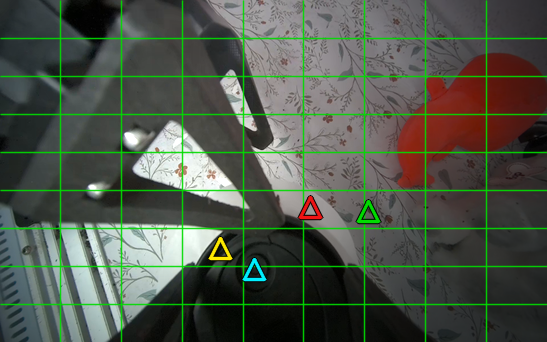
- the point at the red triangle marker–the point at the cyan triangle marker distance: 1.8 inches
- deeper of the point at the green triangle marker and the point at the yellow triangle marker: the point at the green triangle marker
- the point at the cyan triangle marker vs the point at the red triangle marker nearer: the point at the cyan triangle marker
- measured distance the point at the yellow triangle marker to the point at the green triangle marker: 10.5 inches
